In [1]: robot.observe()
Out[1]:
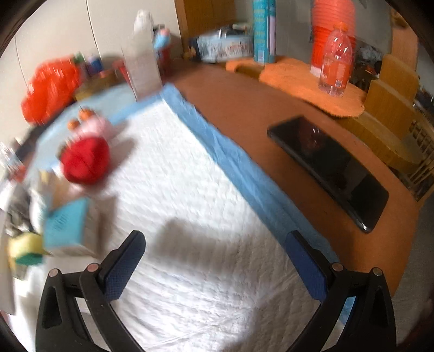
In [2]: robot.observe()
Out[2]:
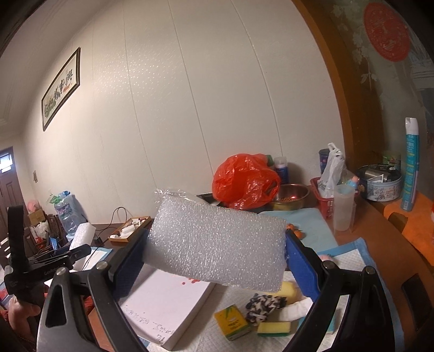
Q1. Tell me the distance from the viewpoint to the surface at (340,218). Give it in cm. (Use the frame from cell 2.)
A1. 41.0

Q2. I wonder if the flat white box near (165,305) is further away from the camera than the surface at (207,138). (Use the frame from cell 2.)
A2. No.

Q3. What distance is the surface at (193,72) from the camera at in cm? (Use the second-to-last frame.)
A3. 38.0

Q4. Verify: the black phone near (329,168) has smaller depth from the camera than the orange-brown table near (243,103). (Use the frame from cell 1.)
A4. Yes.

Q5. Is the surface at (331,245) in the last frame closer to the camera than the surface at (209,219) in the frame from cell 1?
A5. No.

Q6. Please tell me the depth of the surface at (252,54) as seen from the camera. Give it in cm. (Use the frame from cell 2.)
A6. 67.8

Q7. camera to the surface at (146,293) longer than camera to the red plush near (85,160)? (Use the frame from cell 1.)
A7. No.

